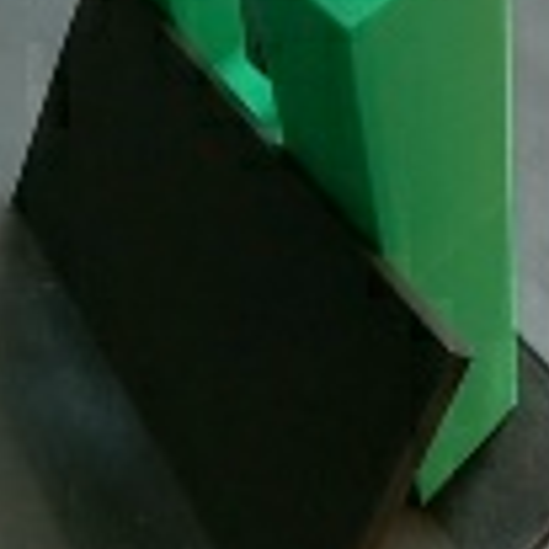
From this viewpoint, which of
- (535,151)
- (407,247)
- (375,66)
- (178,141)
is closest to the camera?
(375,66)

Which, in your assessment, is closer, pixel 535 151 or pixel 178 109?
pixel 178 109

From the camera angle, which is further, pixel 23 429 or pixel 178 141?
pixel 178 141

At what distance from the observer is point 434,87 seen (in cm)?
12.8

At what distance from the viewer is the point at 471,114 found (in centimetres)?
13.6

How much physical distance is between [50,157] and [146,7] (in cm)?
3.8

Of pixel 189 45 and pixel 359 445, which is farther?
pixel 189 45

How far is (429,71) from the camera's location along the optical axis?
125 millimetres

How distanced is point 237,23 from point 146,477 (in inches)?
3.16

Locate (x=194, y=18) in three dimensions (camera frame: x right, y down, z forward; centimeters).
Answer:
(-1.6, -4.1, 18.6)

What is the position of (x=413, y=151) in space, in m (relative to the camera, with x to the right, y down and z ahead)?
(0.022, -0.014, 0.131)

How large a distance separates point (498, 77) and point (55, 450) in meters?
0.09

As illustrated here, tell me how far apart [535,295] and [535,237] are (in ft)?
0.09

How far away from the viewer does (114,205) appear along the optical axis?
181mm

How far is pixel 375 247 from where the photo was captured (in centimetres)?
13.8

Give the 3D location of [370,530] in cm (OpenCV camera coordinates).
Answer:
(1.5, 3.0, 12.7)

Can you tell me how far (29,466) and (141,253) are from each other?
4.4 centimetres

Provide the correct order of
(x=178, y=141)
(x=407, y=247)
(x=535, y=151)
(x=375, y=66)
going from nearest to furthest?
(x=375, y=66) → (x=407, y=247) → (x=178, y=141) → (x=535, y=151)

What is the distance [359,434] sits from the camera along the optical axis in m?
0.13

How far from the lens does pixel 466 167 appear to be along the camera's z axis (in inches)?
5.54

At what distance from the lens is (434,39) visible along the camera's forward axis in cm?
12.4

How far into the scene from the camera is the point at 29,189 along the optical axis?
0.674ft

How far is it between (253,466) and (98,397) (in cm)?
3.7
